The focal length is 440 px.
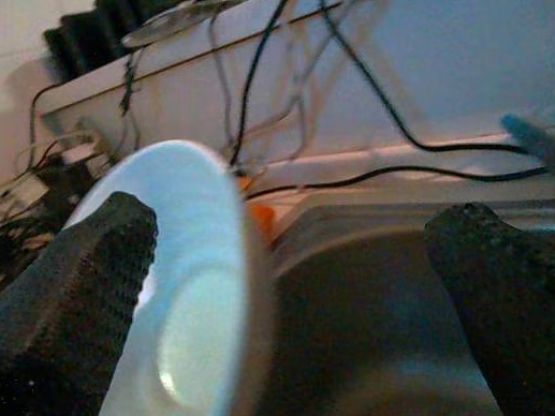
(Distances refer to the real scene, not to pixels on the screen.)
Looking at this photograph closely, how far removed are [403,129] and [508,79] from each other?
4.06 inches

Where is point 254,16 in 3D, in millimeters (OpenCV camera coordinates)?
(-26, -216, 467)

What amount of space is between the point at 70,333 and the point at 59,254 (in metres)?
0.01

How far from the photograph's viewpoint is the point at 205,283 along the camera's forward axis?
227mm

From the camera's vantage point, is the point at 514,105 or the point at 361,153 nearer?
the point at 514,105

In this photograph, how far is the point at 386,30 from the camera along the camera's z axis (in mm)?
408

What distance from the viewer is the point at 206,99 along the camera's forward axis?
584 mm

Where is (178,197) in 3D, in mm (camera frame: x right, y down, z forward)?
(-52, -6, 222)

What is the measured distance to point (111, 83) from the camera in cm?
70.7

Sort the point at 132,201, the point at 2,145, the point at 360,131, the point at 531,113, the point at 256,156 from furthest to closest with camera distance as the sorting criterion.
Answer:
the point at 2,145
the point at 256,156
the point at 360,131
the point at 531,113
the point at 132,201

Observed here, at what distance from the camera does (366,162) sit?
0.49 meters

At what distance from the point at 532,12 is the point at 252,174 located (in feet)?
1.19

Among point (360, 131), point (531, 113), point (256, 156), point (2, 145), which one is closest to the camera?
point (531, 113)

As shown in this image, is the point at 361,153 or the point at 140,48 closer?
the point at 361,153

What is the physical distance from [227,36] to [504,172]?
34.1 cm

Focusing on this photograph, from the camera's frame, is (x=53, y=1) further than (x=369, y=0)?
Yes

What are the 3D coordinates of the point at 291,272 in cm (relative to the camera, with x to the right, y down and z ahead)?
(1.3, 6.0, 40.2)

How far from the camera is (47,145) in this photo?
33.98 inches

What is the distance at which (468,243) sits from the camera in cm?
8.5

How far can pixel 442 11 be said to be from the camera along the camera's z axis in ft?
1.23

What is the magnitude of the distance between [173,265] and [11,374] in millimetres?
185

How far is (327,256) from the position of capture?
413mm

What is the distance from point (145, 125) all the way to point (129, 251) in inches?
26.30
